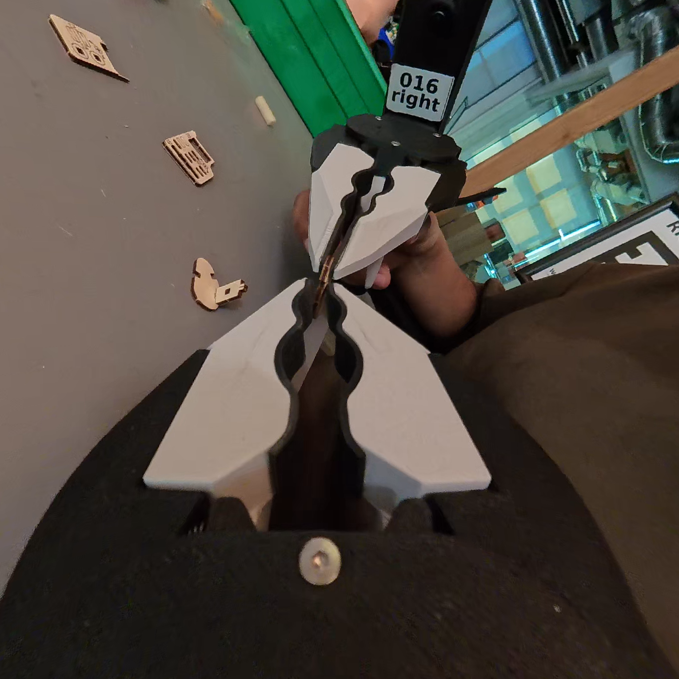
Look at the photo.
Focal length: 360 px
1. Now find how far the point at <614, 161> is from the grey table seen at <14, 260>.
It comes to 5.974 m.
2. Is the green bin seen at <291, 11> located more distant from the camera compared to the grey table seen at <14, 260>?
Yes.
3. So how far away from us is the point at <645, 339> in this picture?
That's 0.240 m.
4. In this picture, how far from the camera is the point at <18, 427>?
0.095 m or so.
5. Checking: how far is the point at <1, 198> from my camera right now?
Somewhere near 0.110 m.
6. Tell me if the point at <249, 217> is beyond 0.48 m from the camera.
No.
